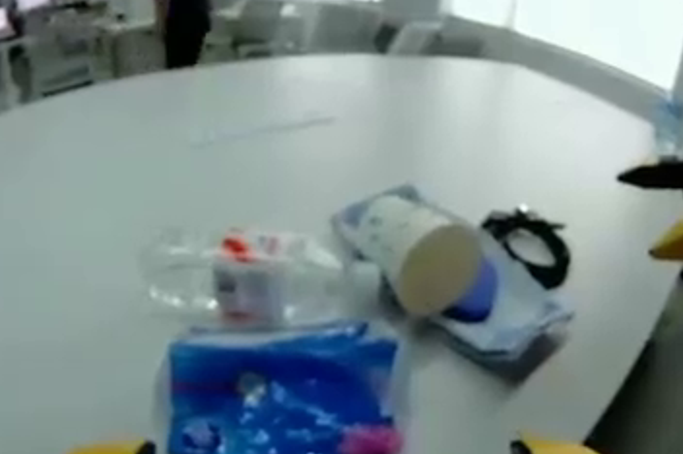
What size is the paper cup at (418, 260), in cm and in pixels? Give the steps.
Actual size ≈ 9.6 cm
Endpoints: (356, 231), (470, 284)
Size in pixels = √((470 − 356)² + (284 − 231)²) = 126 px
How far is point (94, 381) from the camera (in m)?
0.236
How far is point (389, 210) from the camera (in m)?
0.307
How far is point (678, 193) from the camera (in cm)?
65.7
